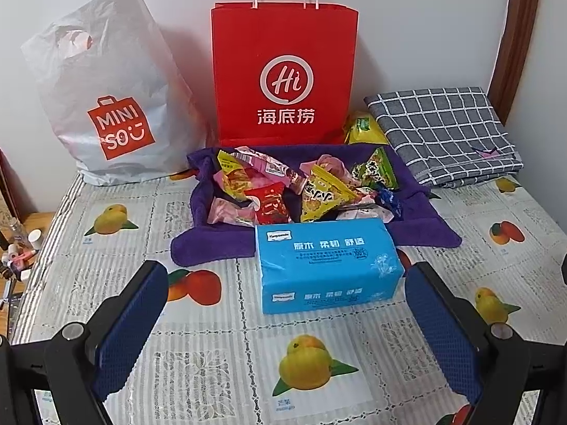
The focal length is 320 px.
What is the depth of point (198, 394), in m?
0.244
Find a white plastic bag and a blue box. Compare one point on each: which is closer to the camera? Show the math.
White plastic bag: at (117, 101), depth ≈ 41.1 cm
Blue box: at (339, 263), depth ≈ 31.8 cm
Depths: 31.8 < 41.1
Closer to the camera: blue box
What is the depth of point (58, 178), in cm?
62.4
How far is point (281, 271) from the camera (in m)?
0.310
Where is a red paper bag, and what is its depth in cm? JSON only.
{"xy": [285, 59], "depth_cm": 46.5}
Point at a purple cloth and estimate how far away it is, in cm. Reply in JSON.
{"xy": [207, 242], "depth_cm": 37.2}
